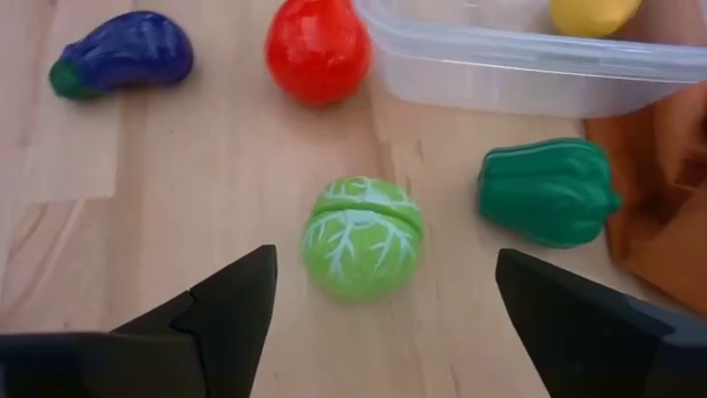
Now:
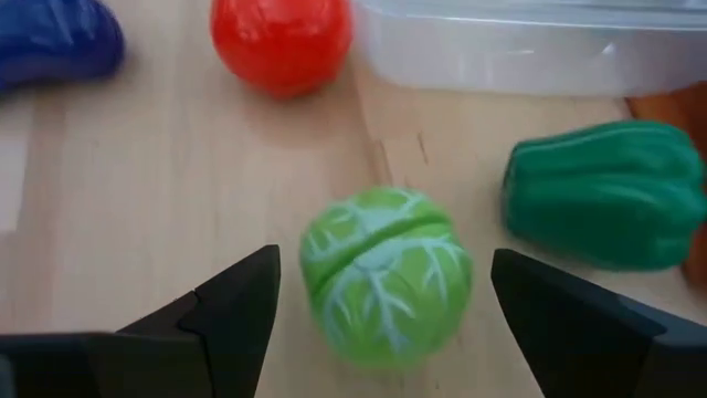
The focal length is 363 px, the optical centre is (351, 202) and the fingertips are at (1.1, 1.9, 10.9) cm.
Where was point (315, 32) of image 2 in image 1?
[342, 59]
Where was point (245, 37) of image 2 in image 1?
[292, 60]
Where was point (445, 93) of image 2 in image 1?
[441, 109]
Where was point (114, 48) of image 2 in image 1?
[189, 61]
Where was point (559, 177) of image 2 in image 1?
[515, 176]
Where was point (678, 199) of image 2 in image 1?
[592, 195]
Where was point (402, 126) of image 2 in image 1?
[405, 132]
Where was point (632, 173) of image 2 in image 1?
[565, 175]
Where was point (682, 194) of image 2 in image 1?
[595, 191]
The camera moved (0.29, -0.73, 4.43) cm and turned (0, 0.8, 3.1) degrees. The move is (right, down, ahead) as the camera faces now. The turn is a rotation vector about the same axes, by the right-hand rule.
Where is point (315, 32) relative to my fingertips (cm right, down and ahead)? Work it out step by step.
Same point in image 1: (342, 59)
Lens distortion: small
With the camera's turn undone = (342, 59) rotated by (0, -0.8, -3.1) degrees = (329, 60)
Disparity in y = 60 − 32 = 28 px
Pixels from centre = 60 − 202 = -142 px
Depth = (focal length × move down − pixels from centre × move ahead) ÷ disparity = (363 × (-0.73) − (-142) × 4.43) ÷ 28 = (-264.99 − (-629.06)) ÷ 28 = 364.07 ÷ 28 = 13.0 cm
Right of the camera = (x − centre x) × depth ÷ focal length = (315 − 351) × 13.0 ÷ 363 = -1.3 cm
Down from the camera = (y − centre y) × depth ÷ focal length = (32 − 202) × 13.0 ÷ 363 = -6.1 cm
Offset = (right, down, depth) − fingertips = (-1.3, -6.1, 13.0) − (1.1, 1.9, 10.9) = (-2.4, -8.0, 2.1) cm
Between the fingers? no
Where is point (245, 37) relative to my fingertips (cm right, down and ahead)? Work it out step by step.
Same point in image 1: (292, 60)
Lens distortion: small
With the camera's turn undone = (292, 60) rotated by (0, -0.8, -3.1) degrees = (279, 63)
Disparity in x = 279 − 245 = 34 px
Pixels from centre = 279 − 351 = -72 px
Depth = (focal length × move right − pixels from centre × move ahead) ÷ disparity = (363 × 0.29 − (-72) × 4.43) ÷ 34 = (105.27 − (-318.96)) ÷ 34 = 424.23 ÷ 34 = 12.5 cm
Right of the camera = (x − centre x) × depth ÷ focal length = (245 − 351) × 12.5 ÷ 363 = -3.7 cm
Down from the camera = (y − centre y) × depth ÷ focal length = (37 − 202) × 12.5 ÷ 363 = -5.7 cm
Offset = (right, down, depth) − fingertips = (-3.7, -5.7, 12.5) − (1.1, 1.9, 10.9) = (-4.8, -7.6, 1.6) cm
Between the fingers? no
